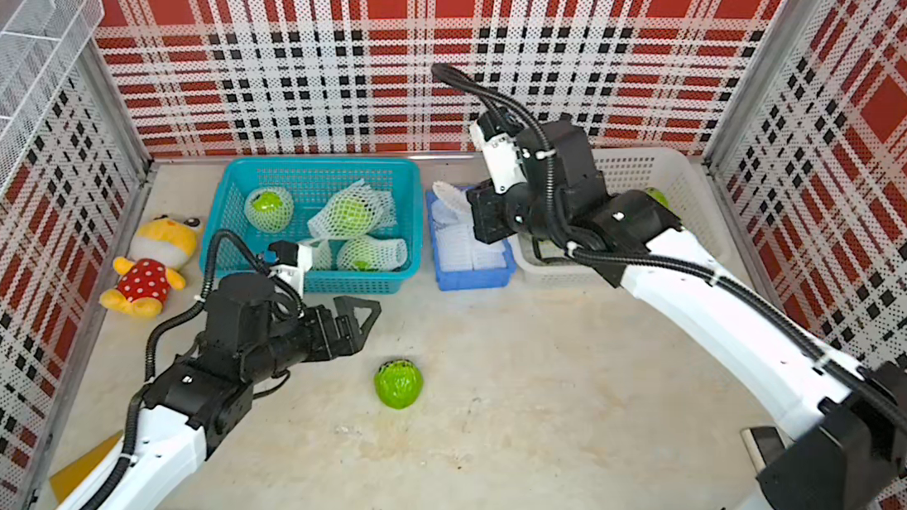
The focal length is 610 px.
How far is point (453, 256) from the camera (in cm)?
102.9
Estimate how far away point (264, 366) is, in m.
0.651
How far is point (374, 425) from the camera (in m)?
0.894
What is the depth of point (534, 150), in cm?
58.2
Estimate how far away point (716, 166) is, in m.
1.251
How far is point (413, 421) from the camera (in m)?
0.895
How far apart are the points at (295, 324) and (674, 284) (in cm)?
40.5
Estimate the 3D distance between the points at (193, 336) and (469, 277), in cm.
51.2
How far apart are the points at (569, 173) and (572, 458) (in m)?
0.487
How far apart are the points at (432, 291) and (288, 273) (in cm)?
37.7
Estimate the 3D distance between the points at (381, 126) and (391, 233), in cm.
25.4
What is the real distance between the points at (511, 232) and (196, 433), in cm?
38.4
